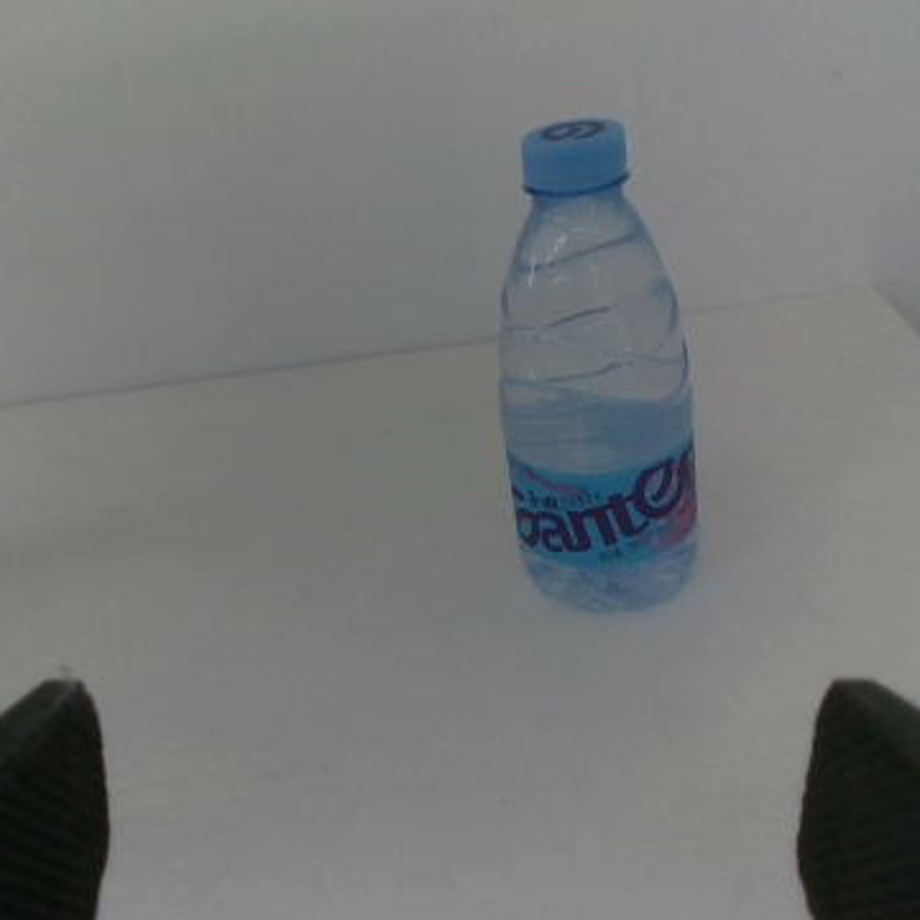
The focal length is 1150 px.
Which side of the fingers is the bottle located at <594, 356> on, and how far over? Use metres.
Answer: right: 0.057
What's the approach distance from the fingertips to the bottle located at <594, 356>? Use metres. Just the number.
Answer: 0.257
